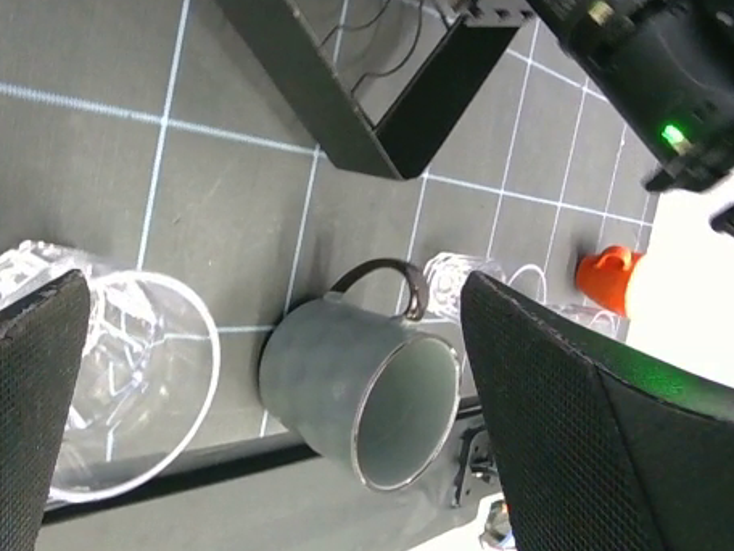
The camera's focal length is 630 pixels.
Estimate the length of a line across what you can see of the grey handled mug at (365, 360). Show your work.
Real size: about 11.2 cm
Opposite edges: (303, 304), (448, 433)
Apparent size = sqrt((448 - 303)^2 + (433 - 304)^2) = 194 px
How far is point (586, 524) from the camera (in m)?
0.091
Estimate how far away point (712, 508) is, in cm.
6.5
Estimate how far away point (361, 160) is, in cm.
33.5
